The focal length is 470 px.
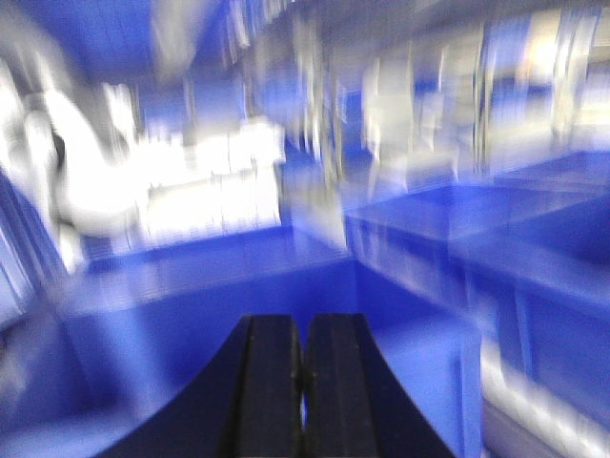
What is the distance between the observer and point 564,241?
0.79 metres

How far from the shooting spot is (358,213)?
106.8 centimetres

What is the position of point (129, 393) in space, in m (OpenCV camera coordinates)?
(-0.246, 0.277, 0.701)

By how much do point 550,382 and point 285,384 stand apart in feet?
2.12

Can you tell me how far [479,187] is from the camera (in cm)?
104.6

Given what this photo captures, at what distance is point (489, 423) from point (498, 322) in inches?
6.46

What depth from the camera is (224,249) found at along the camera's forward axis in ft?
3.24

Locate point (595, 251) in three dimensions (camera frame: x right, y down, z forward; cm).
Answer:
(52.2, 7.6, 81.8)

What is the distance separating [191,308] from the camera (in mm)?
704

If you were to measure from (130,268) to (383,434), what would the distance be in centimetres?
93.5

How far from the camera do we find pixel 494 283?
25.94 inches

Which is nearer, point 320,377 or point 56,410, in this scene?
point 320,377

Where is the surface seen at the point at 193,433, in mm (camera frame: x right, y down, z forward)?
(-15, 35, 72)

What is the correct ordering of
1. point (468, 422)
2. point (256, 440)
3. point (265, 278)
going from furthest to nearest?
1. point (265, 278)
2. point (468, 422)
3. point (256, 440)

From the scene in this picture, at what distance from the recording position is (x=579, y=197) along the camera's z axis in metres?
0.82

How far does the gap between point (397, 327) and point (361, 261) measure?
5.14 inches

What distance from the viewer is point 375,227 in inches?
39.01

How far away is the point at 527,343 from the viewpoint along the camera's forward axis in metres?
0.62

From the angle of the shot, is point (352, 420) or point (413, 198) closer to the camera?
point (352, 420)

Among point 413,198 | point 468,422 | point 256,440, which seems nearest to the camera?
point 256,440

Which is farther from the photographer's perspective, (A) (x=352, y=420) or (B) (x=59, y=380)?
(B) (x=59, y=380)

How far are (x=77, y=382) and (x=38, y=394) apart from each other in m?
0.14

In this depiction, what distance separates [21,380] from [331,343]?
50.2 centimetres
